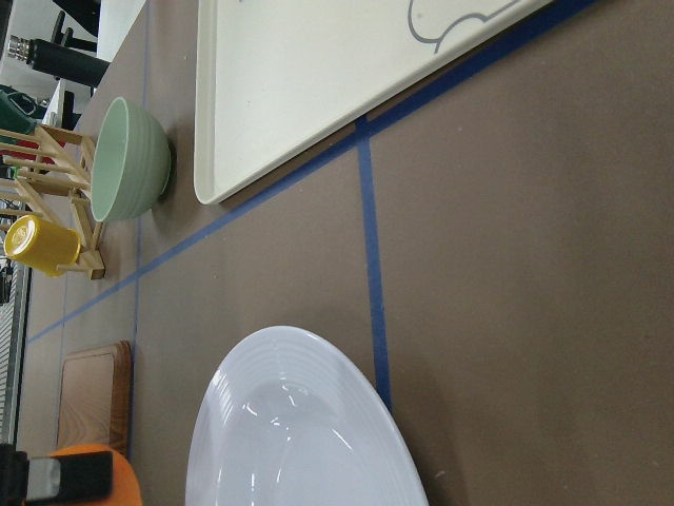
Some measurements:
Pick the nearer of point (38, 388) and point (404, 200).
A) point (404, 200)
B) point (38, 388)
A)
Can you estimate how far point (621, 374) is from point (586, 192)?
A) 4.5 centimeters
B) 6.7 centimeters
B)
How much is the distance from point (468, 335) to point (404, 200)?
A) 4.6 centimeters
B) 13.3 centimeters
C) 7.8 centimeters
C)
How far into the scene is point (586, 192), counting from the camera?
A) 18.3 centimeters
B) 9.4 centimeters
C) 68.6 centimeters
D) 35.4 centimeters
A)
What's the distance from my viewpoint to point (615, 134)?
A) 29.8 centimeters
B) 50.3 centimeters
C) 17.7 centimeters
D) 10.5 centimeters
C)
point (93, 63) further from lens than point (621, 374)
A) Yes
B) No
A)
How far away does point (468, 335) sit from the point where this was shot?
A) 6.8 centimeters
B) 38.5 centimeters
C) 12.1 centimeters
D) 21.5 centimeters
D)
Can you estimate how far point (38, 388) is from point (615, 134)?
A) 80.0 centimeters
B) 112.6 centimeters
B)
